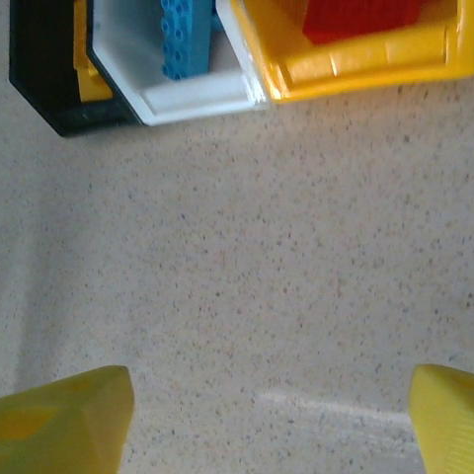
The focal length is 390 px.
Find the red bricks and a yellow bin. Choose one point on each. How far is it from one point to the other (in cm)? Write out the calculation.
Red bricks: pixel (355, 17), depth ≈ 22.7 cm
Yellow bin: pixel (381, 59), depth ≈ 20.7 cm
Offset in the image plane ≈ 3.6 cm
Depth offset = 22.7 - 20.7 = 2.0 cm
Distance = sqrt(offset in the image plane^2 + depth offset^2) = sqrt(3.6^2 + 2.0^2) = 4.1 cm
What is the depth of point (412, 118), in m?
0.235
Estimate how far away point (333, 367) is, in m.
0.264
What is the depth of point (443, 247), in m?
0.227
